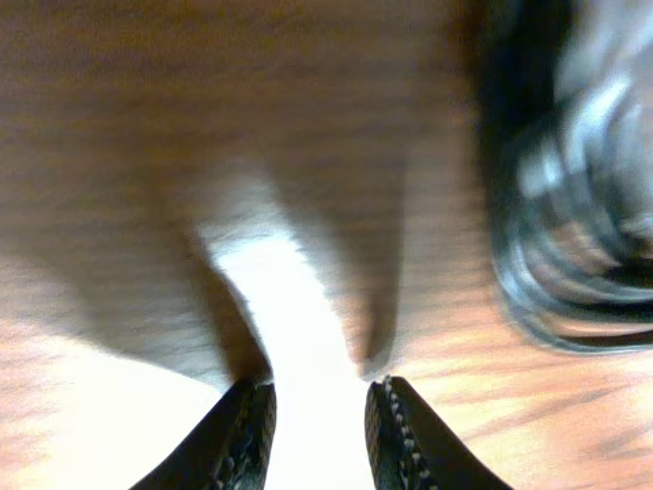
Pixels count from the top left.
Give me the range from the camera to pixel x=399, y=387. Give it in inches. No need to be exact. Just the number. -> 3
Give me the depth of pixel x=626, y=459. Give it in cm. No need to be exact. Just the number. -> 17
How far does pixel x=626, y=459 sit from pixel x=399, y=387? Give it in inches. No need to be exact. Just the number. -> 6
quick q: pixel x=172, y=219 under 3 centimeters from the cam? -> No
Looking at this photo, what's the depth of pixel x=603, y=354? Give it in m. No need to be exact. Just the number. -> 0.12
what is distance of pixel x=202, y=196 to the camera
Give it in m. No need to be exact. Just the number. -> 0.06
